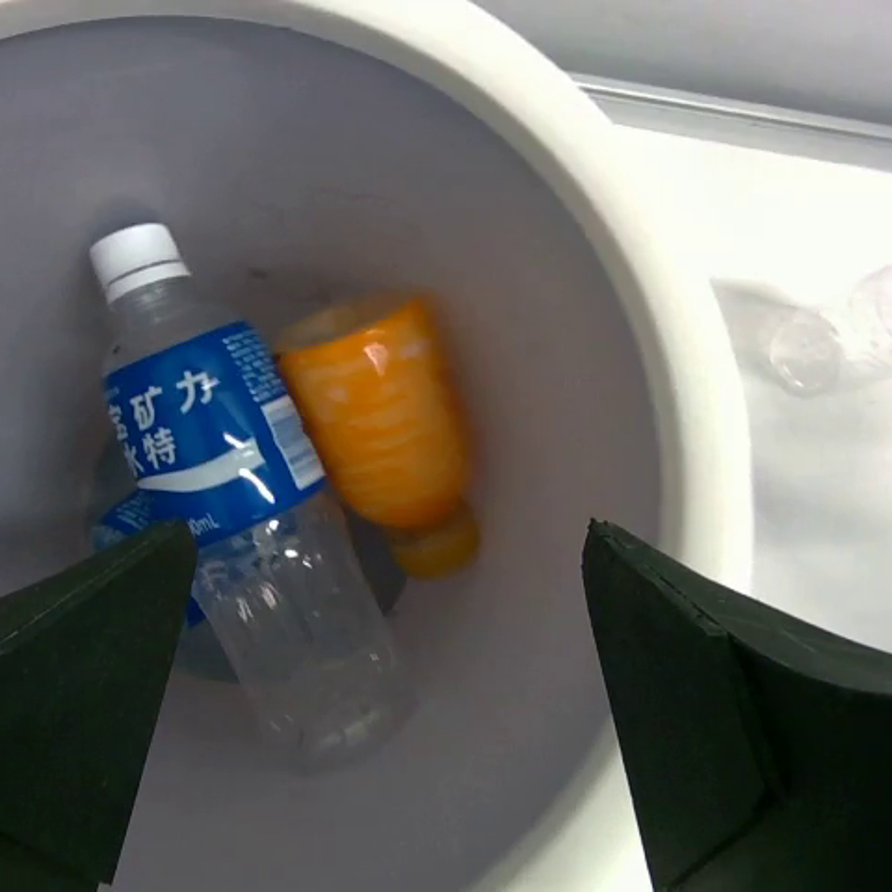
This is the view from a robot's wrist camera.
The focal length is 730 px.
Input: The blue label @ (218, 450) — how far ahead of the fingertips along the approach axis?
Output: 7.5 centimetres.
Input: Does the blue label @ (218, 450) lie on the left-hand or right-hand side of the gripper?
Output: Left.
